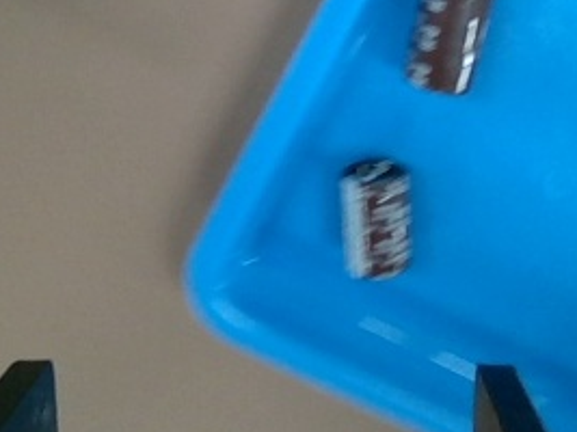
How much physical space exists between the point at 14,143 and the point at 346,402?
208mm

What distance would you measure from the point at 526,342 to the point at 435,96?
13.3cm

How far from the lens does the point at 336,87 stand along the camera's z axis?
0.367 metres

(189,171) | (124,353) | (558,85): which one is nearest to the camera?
(558,85)

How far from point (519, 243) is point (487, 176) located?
0.037 metres

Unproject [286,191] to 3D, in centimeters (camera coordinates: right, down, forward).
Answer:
(-0.1, -1.2, 39.2)

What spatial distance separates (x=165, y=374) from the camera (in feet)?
1.446

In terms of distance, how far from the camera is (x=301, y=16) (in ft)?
1.180

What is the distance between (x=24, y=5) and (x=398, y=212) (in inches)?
7.44

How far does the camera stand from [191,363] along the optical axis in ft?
1.434

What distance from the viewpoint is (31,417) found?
0.149 metres

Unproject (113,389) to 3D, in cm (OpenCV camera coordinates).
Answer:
(-8.9, 8.8, 44.7)

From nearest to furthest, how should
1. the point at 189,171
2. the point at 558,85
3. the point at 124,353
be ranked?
the point at 558,85 < the point at 189,171 < the point at 124,353

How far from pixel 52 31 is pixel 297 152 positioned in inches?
4.81

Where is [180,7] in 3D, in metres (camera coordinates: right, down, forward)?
(-0.048, -0.092, 0.362)

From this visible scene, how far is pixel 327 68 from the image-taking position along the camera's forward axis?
1.102 feet

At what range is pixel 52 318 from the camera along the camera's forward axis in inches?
17.01

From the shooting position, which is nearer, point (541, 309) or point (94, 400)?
point (541, 309)

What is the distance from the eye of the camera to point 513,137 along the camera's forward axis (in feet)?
1.226

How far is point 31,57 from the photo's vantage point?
0.377 m

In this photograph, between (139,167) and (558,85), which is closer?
(558,85)

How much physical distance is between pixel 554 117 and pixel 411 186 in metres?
0.071

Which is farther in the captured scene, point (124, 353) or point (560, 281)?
point (124, 353)
